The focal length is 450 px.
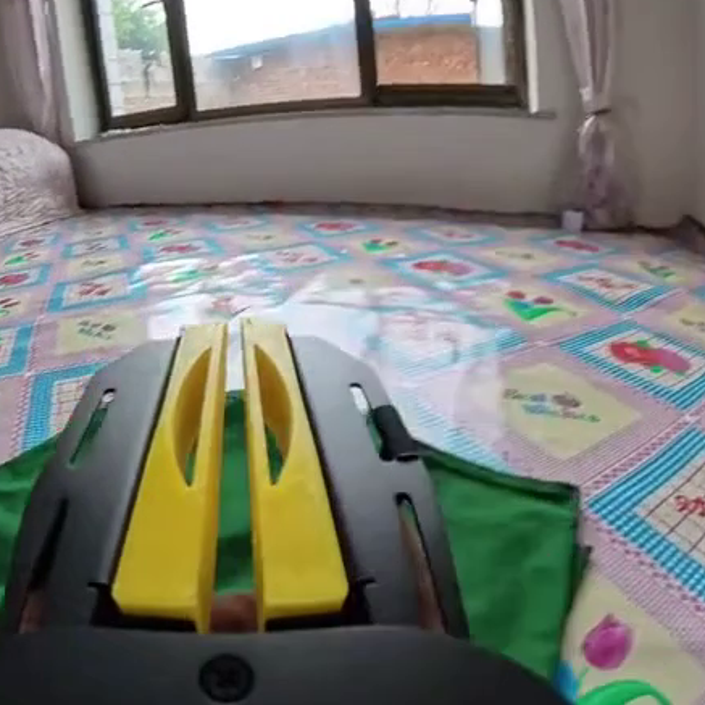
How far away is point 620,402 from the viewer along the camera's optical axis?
2.219 ft

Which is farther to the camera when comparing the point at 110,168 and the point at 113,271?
the point at 110,168

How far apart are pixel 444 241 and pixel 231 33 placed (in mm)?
1605

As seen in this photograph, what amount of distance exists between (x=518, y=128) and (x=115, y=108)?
2206mm

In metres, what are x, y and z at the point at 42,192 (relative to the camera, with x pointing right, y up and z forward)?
(-1.588, 0.853, 1.888)

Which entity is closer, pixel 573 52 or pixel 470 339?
pixel 470 339

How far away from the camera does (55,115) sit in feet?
6.490

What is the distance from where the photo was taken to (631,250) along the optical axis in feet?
4.752

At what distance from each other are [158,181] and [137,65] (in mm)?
814

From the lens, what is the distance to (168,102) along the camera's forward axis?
7.041ft

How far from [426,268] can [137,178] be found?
1677 mm

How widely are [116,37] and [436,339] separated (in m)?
2.598

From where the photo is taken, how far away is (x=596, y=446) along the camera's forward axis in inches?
23.17

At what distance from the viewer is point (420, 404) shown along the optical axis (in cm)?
67.4

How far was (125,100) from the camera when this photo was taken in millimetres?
2180

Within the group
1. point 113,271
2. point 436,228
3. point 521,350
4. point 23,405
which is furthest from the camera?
point 436,228

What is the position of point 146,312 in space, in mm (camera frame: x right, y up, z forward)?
(-462, 91, 939)

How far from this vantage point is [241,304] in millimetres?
986

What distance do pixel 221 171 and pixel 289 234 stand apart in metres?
0.729

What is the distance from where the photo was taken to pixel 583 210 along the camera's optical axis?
163.4cm

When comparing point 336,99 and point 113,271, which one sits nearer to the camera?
point 113,271

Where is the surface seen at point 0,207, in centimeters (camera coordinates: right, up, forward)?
(-167.7, 72.0, 166.7)

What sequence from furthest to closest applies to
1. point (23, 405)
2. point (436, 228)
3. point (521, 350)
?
1. point (436, 228)
2. point (521, 350)
3. point (23, 405)
